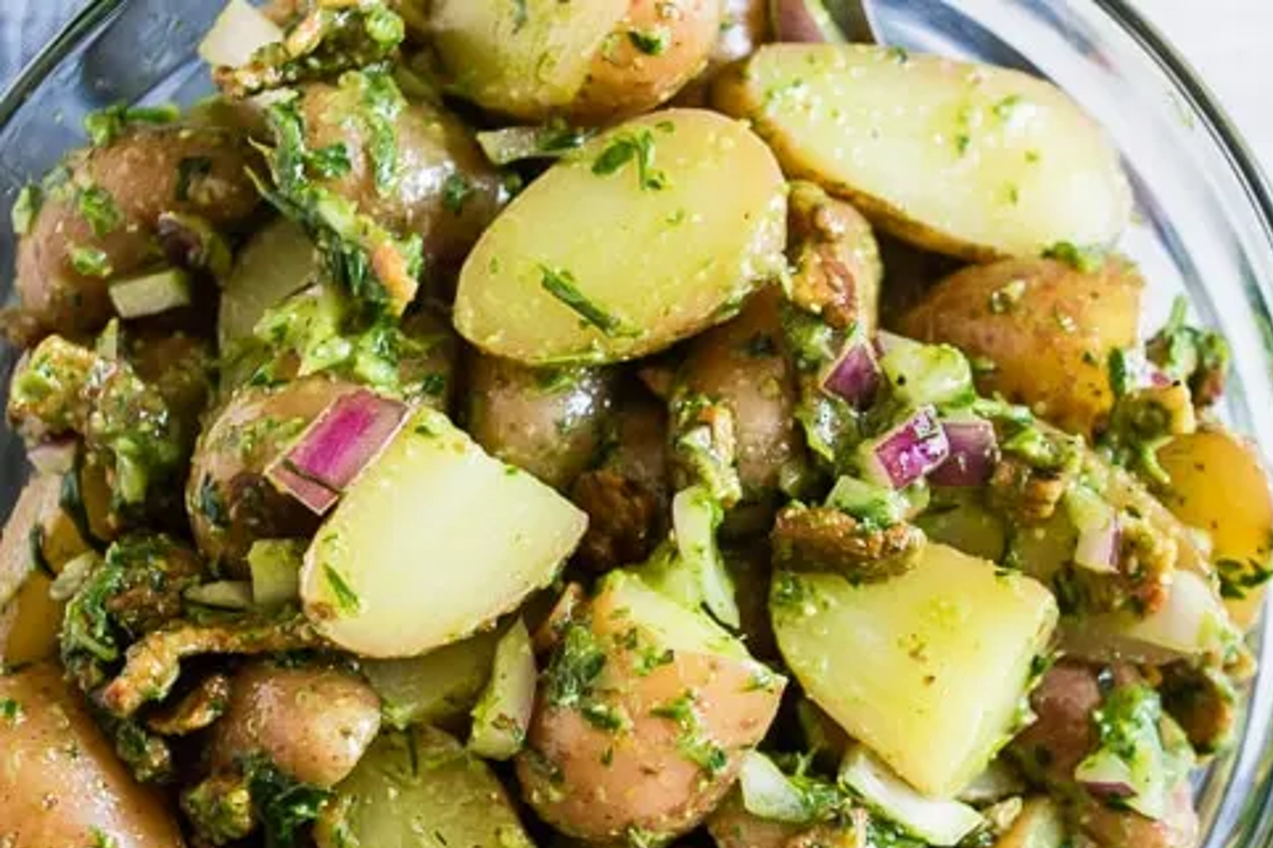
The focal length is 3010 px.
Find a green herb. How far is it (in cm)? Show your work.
Location: (582, 302)
Endpoints: (540, 268), (635, 336)
Size in pixels = √((635 - 540)² + (336 - 268)²) = 117 px
Real size ≈ 1.6 cm
Depth = focal length · real size / size in pixels = 3010 · 1.6 / 117 = 41.2 cm
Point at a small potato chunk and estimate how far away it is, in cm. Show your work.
Location: (936, 146)
Endpoints: (719, 77), (1131, 210)
Size in pixels = √((1131 - 719)² + (210 - 77)²) = 433 px
Real size ≈ 6.2 cm
Depth = focal length · real size / size in pixels = 3010 · 6.2 / 433 = 43.1 cm
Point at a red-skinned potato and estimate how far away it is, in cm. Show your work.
Location: (643, 719)
Endpoints: (574, 836), (701, 614)
Size in pixels = √((701 - 574)² + (836 - 614)²) = 256 px
Real size ≈ 3.4 cm
Depth = focal length · real size / size in pixels = 3010 · 3.4 / 256 = 40.0 cm
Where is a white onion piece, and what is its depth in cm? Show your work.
Location: (907, 801)
Endpoints: (843, 764), (965, 836)
Size in pixels = √((965 - 843)² + (836 - 764)²) = 142 px
Real size ≈ 1.9 cm
Depth = focal length · real size / size in pixels = 3010 · 1.9 / 142 = 40.3 cm
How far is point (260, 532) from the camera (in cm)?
40.2
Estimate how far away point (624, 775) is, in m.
0.397
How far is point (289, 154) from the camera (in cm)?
40.7
